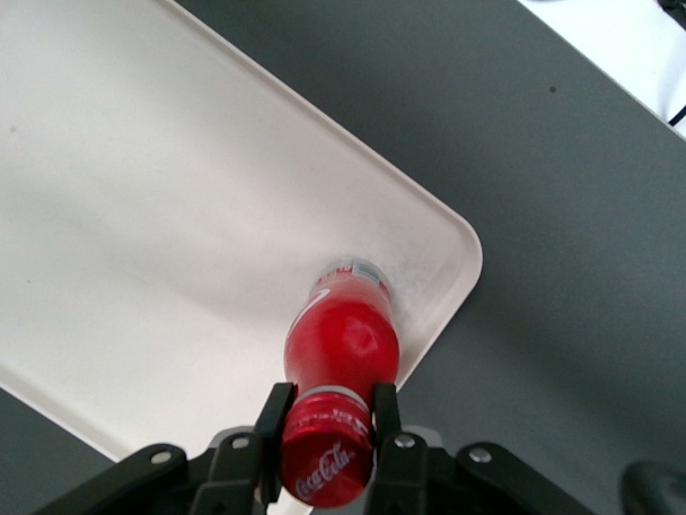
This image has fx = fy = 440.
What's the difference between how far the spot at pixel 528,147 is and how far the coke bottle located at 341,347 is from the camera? About 153 mm.
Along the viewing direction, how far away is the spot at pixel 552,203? About 314 mm.
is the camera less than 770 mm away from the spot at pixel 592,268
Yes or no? Yes.
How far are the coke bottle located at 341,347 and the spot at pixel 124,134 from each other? About 231 mm.
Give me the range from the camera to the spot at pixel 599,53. About 319 mm.
